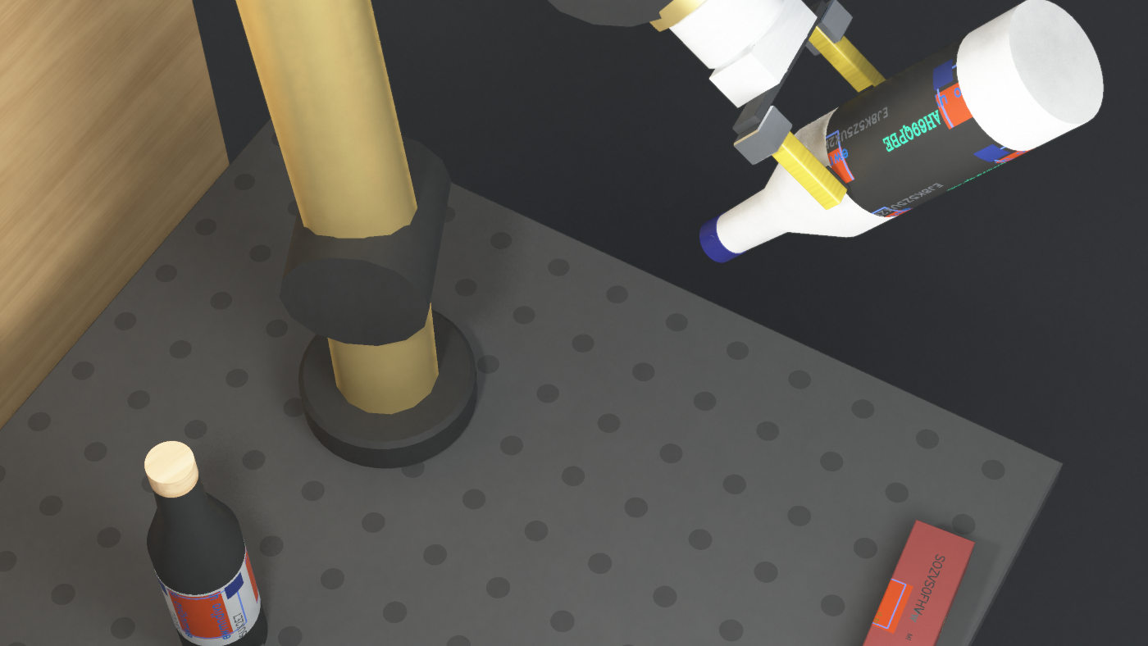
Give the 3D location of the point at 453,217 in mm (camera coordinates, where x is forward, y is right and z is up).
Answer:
(1662, -96, 84)

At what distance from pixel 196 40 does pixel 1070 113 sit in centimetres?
83.7

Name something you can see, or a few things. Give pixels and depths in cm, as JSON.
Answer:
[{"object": "bottle", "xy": [200, 556], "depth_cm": 131.6}]

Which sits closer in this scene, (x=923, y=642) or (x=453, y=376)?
(x=923, y=642)

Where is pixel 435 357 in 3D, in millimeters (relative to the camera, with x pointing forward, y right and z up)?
(1512, -101, -25)

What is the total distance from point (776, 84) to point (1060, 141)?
1.553 m

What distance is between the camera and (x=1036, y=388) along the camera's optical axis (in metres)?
2.474

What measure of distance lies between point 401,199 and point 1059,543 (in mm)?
1252

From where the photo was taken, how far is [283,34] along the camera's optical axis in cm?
118.8

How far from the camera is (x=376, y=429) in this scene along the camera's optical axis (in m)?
1.508

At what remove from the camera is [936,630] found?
1.411 m

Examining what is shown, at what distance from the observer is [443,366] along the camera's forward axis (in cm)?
153.9

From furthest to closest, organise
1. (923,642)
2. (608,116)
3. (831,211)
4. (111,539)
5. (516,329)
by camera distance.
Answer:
1. (608,116)
2. (516,329)
3. (111,539)
4. (923,642)
5. (831,211)

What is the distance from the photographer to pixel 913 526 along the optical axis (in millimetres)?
1456

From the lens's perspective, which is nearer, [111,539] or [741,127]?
[741,127]

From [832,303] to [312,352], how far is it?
3.682 feet

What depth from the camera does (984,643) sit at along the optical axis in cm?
228.4

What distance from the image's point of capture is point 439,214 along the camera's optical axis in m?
1.403
